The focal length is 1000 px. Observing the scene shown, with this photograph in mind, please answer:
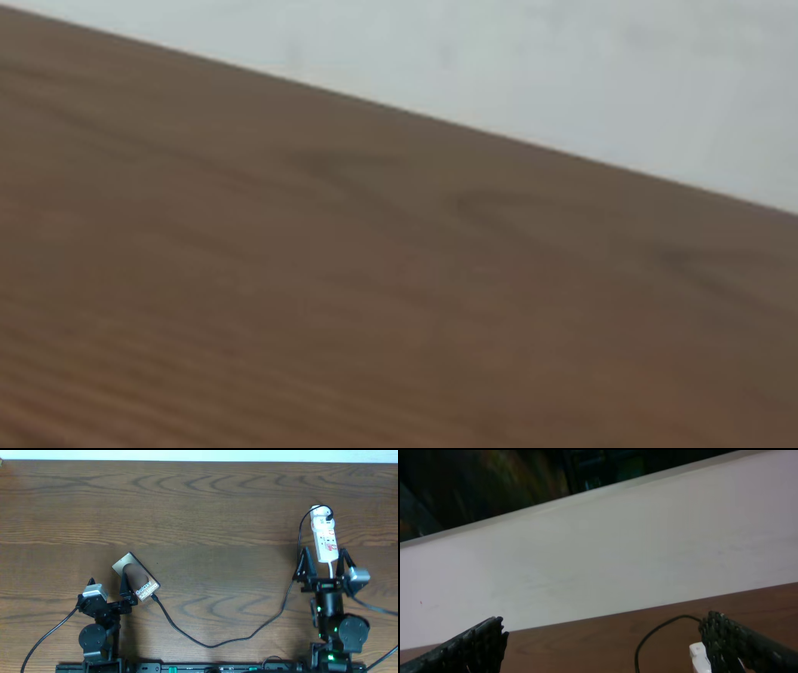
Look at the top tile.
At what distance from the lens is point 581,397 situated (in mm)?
424

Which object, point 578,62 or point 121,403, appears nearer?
point 121,403

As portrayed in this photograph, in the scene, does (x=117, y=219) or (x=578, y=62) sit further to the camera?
(x=578, y=62)

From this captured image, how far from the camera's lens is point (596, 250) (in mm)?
542

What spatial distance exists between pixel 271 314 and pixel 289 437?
71 mm

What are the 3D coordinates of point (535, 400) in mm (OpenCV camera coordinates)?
(53, 71, 412)

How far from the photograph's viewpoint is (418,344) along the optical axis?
42.2 centimetres

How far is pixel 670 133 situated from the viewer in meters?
0.63

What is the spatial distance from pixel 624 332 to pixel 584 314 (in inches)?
0.77

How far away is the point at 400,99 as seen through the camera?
0.62m

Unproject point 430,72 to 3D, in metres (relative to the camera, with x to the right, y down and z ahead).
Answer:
(0.017, -0.091, 0.609)

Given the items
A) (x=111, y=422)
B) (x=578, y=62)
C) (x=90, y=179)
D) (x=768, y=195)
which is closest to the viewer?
(x=111, y=422)

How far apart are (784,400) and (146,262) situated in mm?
289

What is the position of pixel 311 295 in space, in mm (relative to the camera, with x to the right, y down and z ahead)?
(-39, 31, 428)

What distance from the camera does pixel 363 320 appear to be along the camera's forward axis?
1.393 feet

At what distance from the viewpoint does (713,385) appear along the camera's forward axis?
1.519 feet

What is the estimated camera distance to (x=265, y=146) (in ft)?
1.75

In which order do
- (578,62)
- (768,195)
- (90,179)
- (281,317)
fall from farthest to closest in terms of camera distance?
1. (768,195)
2. (578,62)
3. (90,179)
4. (281,317)

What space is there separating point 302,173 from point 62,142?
0.402ft

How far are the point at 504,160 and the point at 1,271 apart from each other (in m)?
0.32

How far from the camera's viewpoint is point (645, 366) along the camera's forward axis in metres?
0.46

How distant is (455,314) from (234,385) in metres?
0.12

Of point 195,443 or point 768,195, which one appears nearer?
point 195,443
